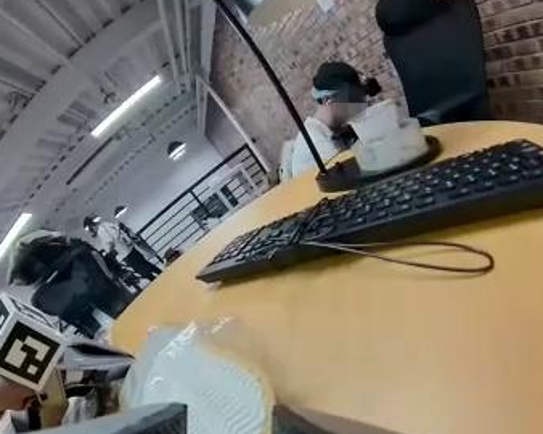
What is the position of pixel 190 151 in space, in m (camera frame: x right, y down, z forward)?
(-1.670, -1.440, 5.112)

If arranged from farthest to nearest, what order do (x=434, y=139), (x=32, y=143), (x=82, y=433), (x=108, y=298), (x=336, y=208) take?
(x=32, y=143) → (x=108, y=298) → (x=434, y=139) → (x=336, y=208) → (x=82, y=433)

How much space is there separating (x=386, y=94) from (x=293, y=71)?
1.107 meters

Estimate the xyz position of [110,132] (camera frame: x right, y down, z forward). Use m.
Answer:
(-2.906, -1.755, 4.051)

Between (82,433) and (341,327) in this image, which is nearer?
(82,433)

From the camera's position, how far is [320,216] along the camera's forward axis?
29.2 cm

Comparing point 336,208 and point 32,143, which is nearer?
point 336,208

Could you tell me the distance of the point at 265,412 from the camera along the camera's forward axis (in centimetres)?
10.3

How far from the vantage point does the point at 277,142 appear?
3967mm

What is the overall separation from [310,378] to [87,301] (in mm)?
1682

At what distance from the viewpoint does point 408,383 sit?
0.105 metres

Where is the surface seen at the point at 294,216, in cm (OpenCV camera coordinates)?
(3.3, -0.2, 35.8)

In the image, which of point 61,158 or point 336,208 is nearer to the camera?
point 336,208

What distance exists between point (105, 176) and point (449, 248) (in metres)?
5.498

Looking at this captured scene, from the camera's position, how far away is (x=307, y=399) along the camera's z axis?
125 mm

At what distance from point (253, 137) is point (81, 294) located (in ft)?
13.458

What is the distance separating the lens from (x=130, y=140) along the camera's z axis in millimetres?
4527

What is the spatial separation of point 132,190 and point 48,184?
1671 mm

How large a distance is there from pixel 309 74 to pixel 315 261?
2443 mm

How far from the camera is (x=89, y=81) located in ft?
7.533

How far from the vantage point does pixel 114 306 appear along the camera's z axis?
1.356 metres

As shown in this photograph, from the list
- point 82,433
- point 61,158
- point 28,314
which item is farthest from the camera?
point 61,158

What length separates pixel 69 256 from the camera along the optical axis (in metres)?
1.193
